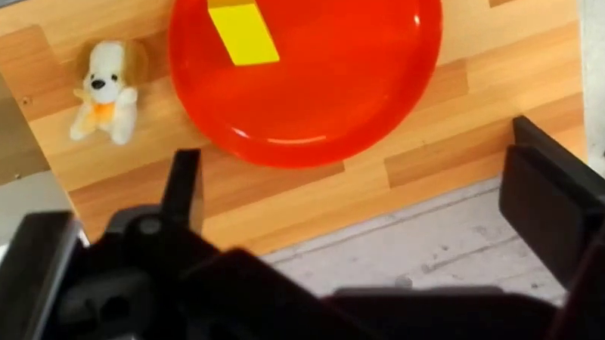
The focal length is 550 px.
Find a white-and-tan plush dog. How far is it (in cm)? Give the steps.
Position in the image: (119, 58)
Opposite edges: (100, 130), (118, 41)
Span in pixels = sqrt((118 - 100)**2 + (130 - 41)**2) = 91 px
True span ~ 5.8 cm
Depth = focal length * true span / span in pixels = 550 * 5.8 / 91 = 35.1 cm
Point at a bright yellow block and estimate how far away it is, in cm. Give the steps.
Position in the image: (233, 7)
Opposite edges: (221, 37), (262, 19)
Span in pixels = sqrt((262 - 221)**2 + (37 - 19)**2) = 45 px
True span ~ 2.6 cm
Depth = focal length * true span / span in pixels = 550 * 2.6 / 45 = 31.8 cm
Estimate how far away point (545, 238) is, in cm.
13.8
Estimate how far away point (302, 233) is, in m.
0.439
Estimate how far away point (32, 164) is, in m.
0.493
